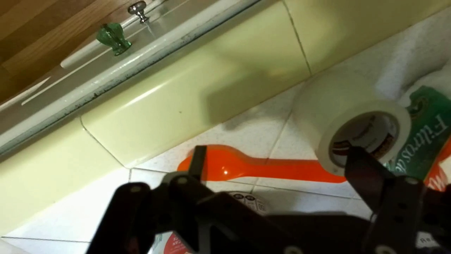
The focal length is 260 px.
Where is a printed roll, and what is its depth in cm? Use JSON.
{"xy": [345, 116], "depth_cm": 14.6}
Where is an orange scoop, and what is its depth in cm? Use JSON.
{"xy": [229, 165], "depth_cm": 20.4}
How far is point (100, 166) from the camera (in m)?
0.20
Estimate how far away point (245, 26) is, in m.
0.16
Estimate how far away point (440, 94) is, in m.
0.15
